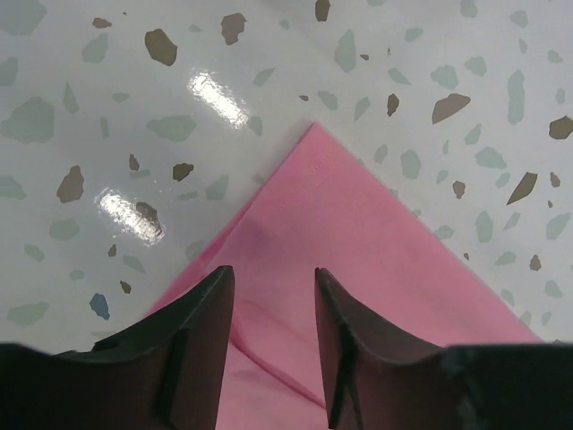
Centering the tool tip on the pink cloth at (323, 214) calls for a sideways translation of 27 mm to the right.
